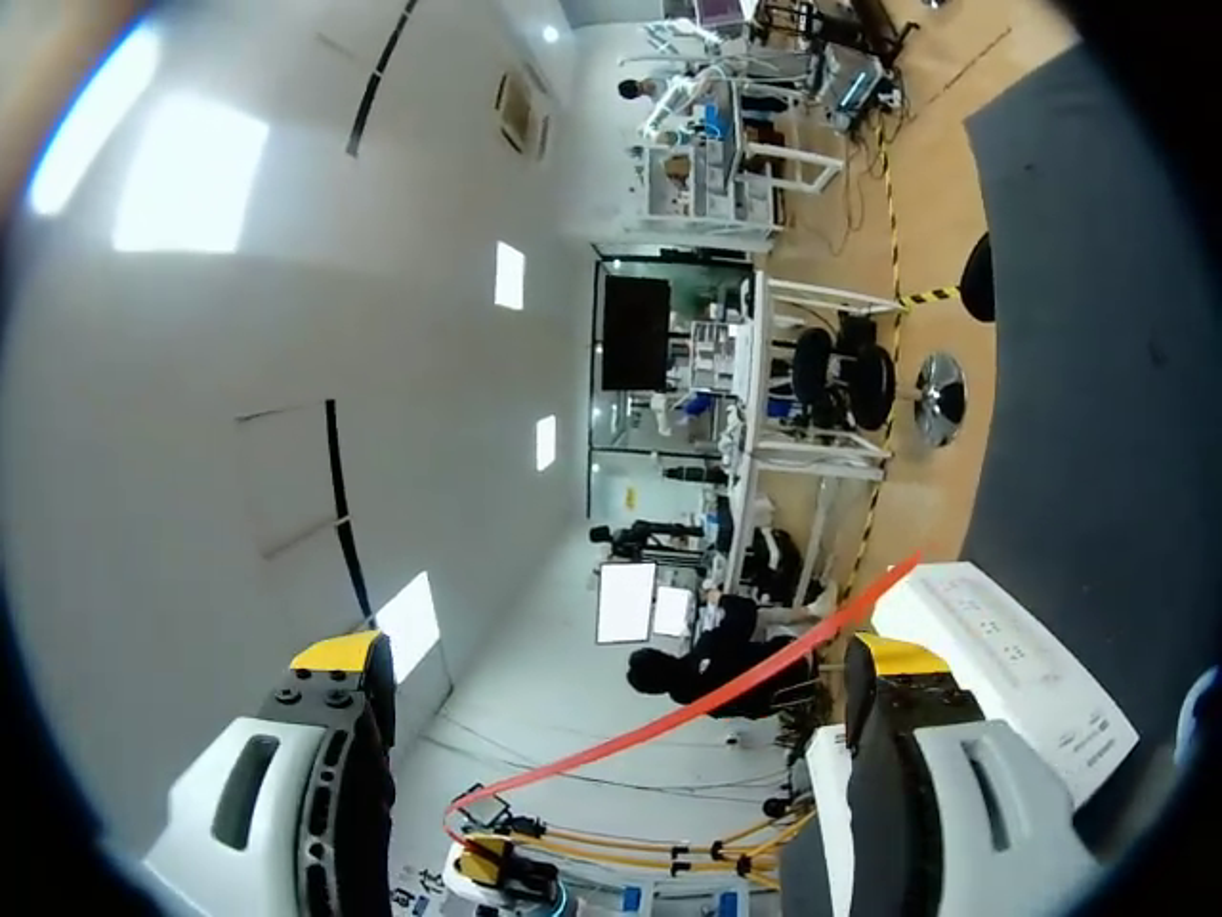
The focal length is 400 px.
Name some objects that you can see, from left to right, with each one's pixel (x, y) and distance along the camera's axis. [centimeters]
- white monitor: [625, 593]; 244.5 cm
- black monitor: [634, 329]; 201.4 cm
- white monitor: [673, 604]; 245.8 cm
- white metal table: [829, 167]; 186.4 cm
- white metal table: [833, 455]; 181.8 cm
- black stool: [867, 375]; 125.9 cm

